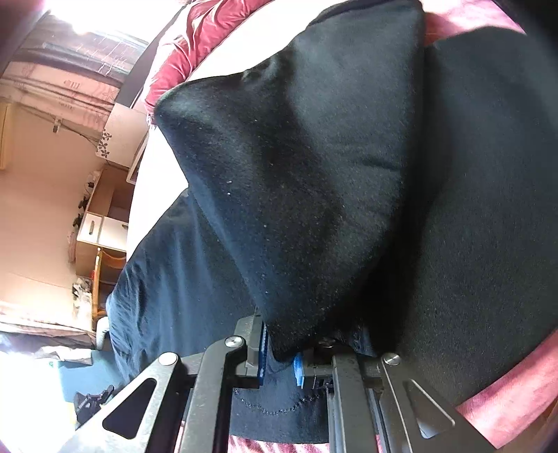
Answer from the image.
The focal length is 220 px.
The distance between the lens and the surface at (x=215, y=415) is 4 cm.
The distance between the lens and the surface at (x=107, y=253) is 119 cm.
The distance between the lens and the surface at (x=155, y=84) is 67 cm.
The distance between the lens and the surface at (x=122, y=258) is 126 cm.
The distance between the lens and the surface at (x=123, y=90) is 103 cm.
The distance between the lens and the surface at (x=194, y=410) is 4 cm.
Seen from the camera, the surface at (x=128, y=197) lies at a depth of 183 cm.
